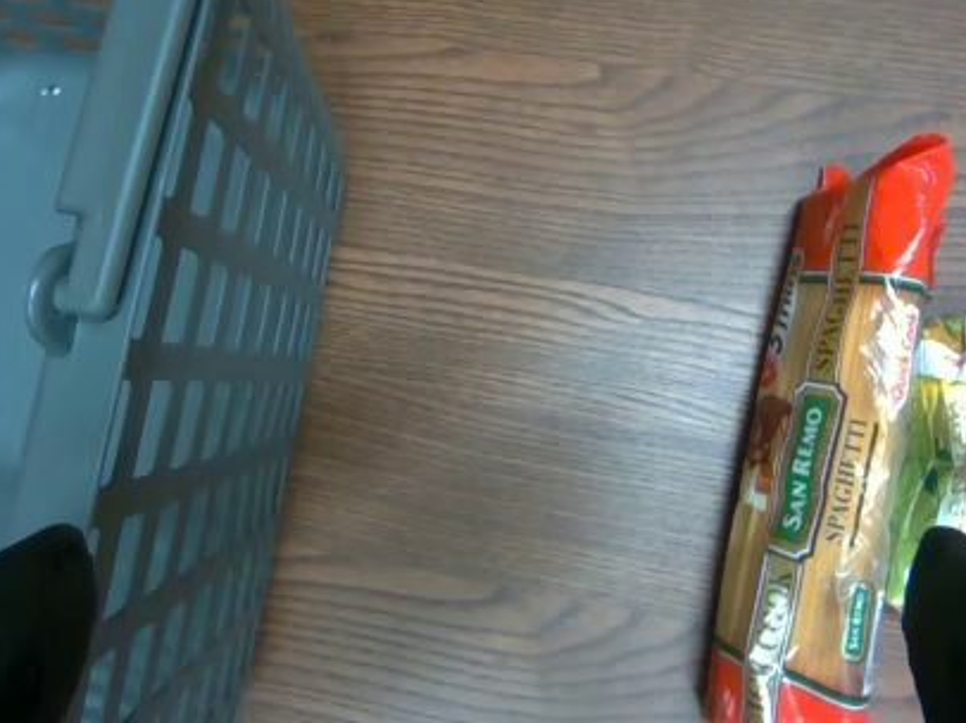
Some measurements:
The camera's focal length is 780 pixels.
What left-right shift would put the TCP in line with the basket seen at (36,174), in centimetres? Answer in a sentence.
I'd say 25 centimeters to the left.
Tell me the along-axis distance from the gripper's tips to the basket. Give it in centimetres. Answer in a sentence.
It's 34 centimeters.
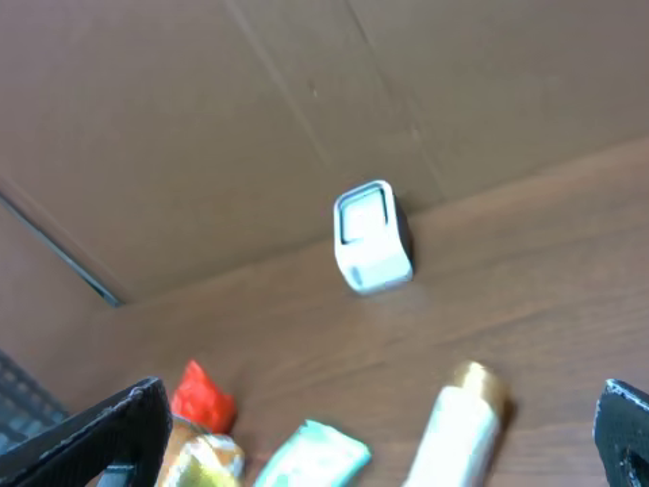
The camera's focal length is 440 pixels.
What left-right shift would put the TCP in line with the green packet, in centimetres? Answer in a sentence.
I'd say 5 centimeters to the left.
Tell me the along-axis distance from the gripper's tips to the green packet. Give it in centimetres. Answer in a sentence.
It's 20 centimeters.
